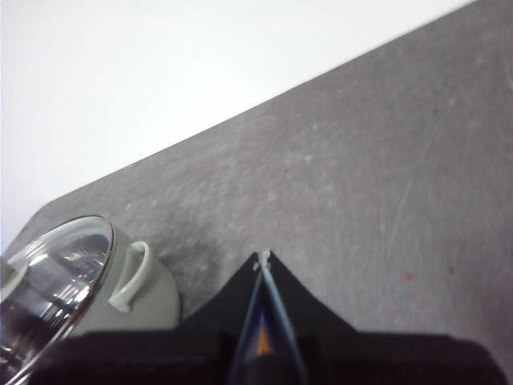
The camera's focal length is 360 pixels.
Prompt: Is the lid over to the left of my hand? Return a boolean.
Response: true

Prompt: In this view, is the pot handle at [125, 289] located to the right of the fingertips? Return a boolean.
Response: false

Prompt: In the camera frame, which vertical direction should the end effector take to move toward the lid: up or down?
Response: down

